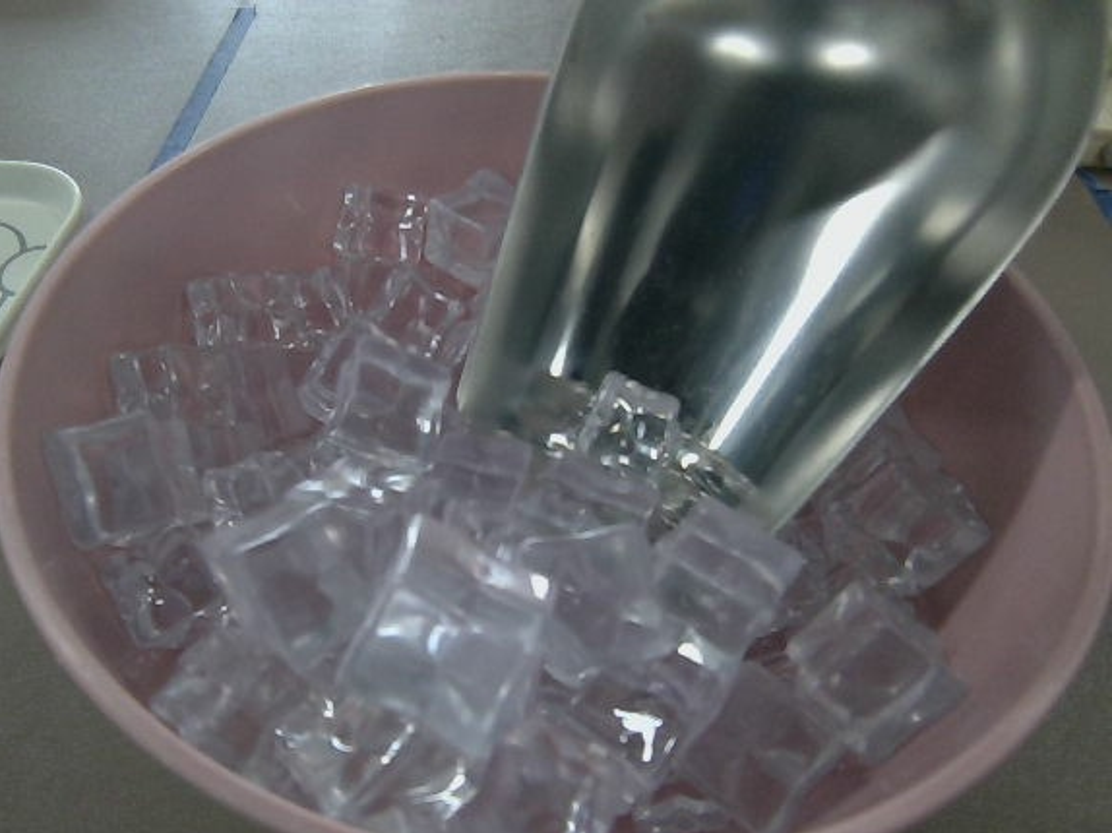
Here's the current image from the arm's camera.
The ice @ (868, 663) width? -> roughly 28 mm
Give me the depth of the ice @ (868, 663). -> About 167 mm from the camera.
